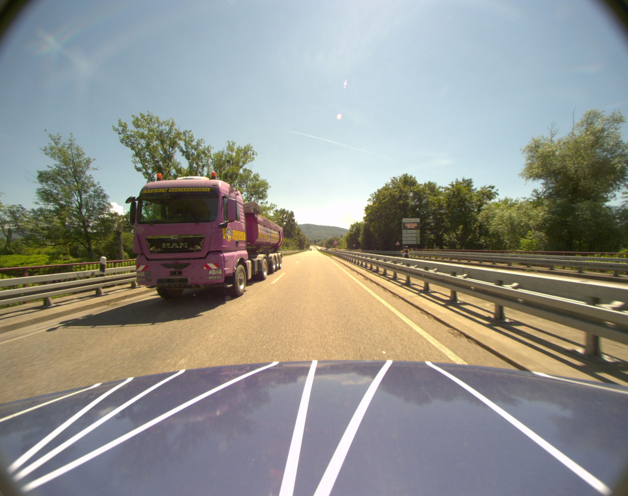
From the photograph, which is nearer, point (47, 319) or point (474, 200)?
point (47, 319)

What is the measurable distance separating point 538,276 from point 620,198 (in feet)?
76.6

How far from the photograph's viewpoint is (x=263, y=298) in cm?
738

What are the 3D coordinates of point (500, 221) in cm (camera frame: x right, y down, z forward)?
(2034, -313, 2414)

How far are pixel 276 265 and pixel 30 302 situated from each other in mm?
10075

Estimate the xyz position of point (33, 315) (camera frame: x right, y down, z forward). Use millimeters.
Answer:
(-6998, 1609, 5477)

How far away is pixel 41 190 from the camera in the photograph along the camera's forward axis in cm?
3675

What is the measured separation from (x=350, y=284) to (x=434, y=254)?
21.5 meters

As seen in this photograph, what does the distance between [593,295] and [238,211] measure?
1268 cm

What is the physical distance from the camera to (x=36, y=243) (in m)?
37.1

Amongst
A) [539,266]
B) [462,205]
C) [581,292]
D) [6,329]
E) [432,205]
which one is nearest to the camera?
[6,329]

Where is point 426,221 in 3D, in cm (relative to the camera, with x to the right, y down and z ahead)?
(2001, -513, 3969)

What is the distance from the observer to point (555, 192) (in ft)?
84.5

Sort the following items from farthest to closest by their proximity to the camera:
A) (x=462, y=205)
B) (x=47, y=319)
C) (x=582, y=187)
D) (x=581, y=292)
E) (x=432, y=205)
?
(x=432, y=205), (x=462, y=205), (x=582, y=187), (x=581, y=292), (x=47, y=319)

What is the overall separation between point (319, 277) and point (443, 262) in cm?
1621

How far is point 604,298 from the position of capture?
7.24 metres

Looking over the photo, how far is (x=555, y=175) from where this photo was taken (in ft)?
81.2

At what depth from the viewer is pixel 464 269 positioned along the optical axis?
16456 millimetres

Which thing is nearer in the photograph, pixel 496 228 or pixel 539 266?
pixel 539 266

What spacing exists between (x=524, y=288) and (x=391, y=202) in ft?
113

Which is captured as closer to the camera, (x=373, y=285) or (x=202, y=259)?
(x=202, y=259)

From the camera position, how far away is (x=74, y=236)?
38135mm

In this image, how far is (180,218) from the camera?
7.19 metres
